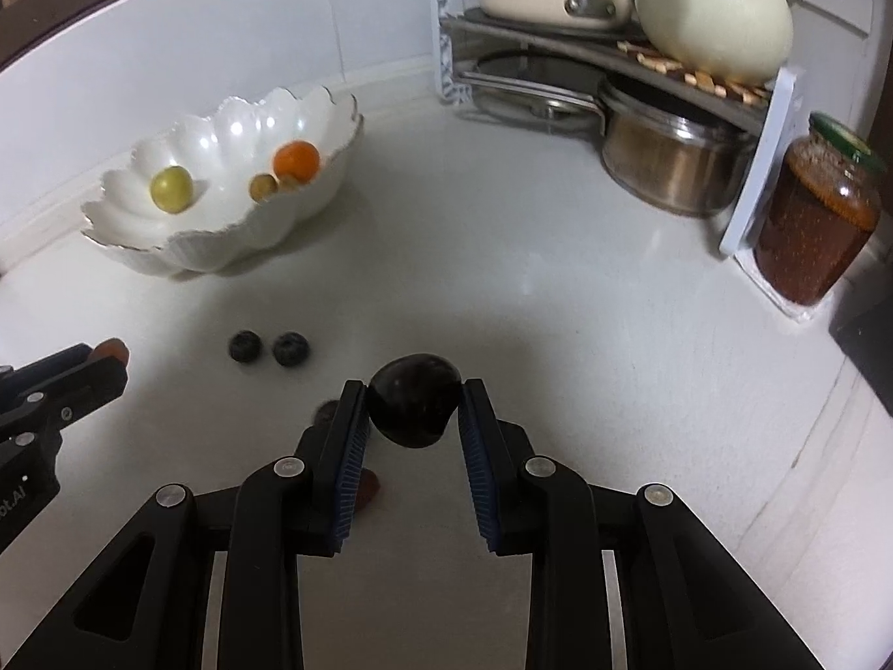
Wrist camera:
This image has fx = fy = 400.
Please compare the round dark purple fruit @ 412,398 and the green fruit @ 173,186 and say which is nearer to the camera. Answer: The round dark purple fruit
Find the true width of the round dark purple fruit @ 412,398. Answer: 2.5 cm
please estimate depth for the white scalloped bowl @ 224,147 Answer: 41.8 cm
